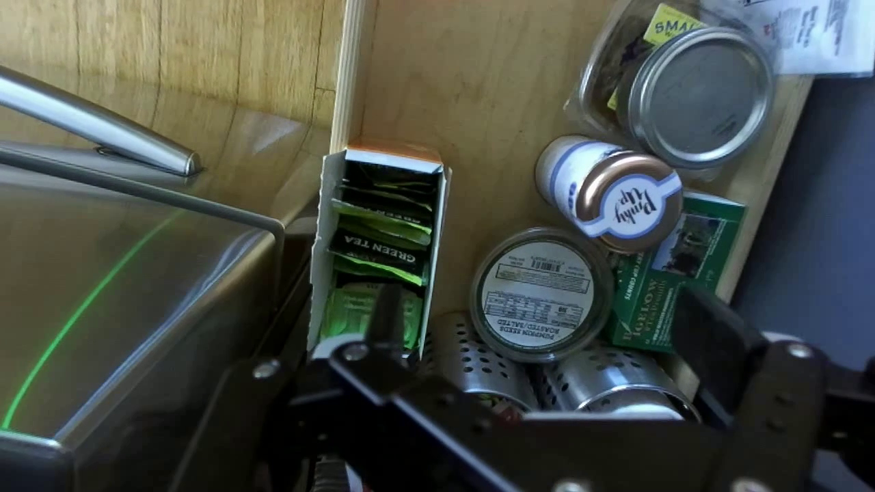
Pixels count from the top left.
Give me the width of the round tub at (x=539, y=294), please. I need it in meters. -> 0.118 meters
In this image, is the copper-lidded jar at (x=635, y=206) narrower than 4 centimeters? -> no
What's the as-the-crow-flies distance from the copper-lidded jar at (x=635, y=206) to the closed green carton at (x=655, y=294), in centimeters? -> 11.4 centimeters
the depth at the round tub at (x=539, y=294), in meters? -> 0.419 meters
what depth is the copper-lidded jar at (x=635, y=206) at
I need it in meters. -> 0.321 meters
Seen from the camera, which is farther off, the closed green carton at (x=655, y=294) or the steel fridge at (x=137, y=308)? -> the closed green carton
